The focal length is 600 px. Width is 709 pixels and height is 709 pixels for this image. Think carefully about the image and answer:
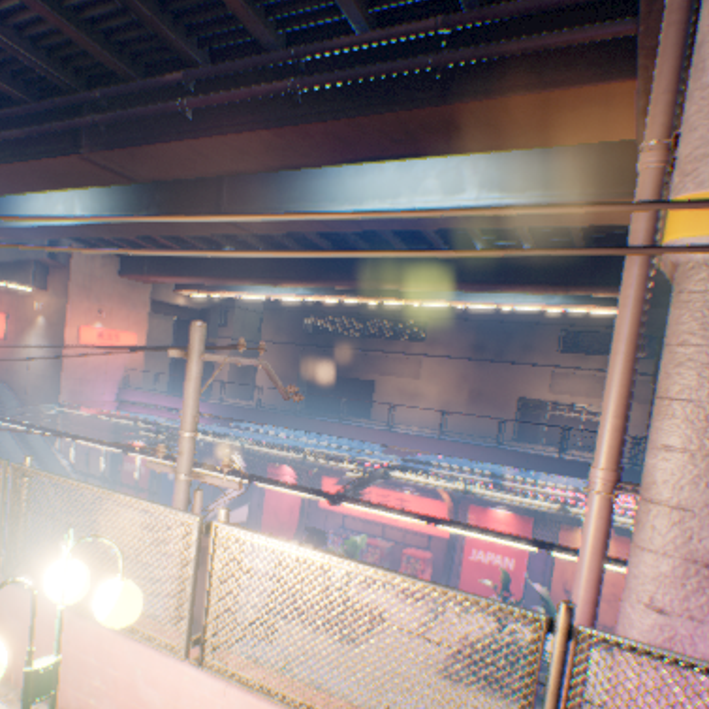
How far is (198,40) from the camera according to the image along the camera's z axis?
1185 cm

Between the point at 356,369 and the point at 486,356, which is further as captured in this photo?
the point at 356,369

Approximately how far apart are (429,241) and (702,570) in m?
21.9

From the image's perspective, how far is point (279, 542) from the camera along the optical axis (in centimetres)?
415

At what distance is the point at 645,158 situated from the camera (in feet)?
18.0

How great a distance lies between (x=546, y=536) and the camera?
25.4m

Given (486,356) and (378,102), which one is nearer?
(378,102)

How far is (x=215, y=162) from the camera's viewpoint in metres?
13.6

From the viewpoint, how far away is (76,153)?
13.7 meters

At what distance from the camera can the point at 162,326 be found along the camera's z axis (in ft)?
142

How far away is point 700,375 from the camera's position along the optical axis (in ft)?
15.9

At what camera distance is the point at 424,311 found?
5016cm

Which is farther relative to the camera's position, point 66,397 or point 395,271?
point 66,397

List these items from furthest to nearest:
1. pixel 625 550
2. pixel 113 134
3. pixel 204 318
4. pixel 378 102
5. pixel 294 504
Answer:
pixel 204 318, pixel 294 504, pixel 625 550, pixel 113 134, pixel 378 102

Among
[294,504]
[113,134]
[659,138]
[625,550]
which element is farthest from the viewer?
[294,504]

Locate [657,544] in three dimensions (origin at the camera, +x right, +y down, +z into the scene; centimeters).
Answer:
(226, 148, 484)

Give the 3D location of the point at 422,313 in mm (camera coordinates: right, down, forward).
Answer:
(5016, -3012, 50186)

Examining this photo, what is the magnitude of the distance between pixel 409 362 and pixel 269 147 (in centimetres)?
3890

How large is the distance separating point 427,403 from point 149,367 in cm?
2199

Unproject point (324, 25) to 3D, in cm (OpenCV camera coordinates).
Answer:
(-63, -563, 1116)

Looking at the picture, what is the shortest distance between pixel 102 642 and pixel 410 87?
9340mm

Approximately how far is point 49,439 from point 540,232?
1055 inches

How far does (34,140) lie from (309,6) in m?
8.06
